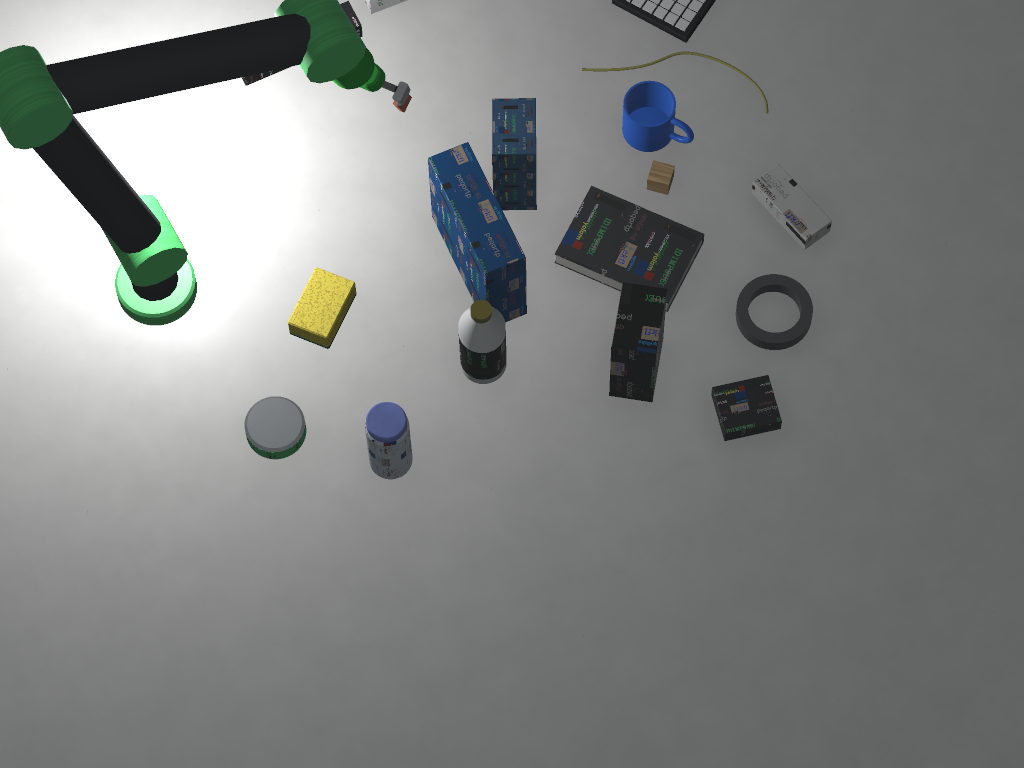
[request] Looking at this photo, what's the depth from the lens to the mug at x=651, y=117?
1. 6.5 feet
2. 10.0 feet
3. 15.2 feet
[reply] 3
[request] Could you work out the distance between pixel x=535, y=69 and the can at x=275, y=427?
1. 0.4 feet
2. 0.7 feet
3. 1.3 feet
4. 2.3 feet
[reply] 4
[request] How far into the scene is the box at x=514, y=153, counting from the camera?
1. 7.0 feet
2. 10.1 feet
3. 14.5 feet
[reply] 3
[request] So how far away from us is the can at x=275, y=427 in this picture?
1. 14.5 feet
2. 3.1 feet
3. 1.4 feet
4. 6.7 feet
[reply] 1
